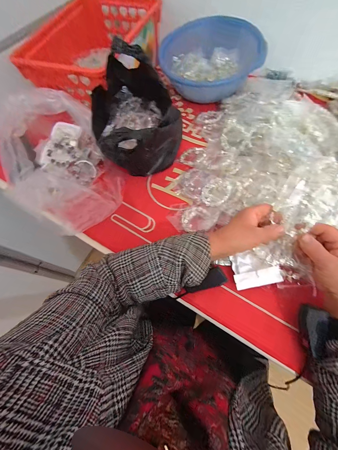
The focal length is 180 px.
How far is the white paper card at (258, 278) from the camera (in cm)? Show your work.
Endpoints: (234, 283), (282, 273)
Real size ≈ 8.4 cm
Apparent size = √((282 - 234)² + (283 - 273)²) = 49 px
Distance = focal length × real size / apparent size = 180 × 8.4 / 49 = 30.9 cm
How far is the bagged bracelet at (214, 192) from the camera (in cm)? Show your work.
Endpoints: (201, 192), (231, 192)
Real size ≈ 6.3 cm
Apparent size = 231 - 201 = 30 px
Distance = focal length × real size / apparent size = 180 × 6.3 / 30 = 37.8 cm
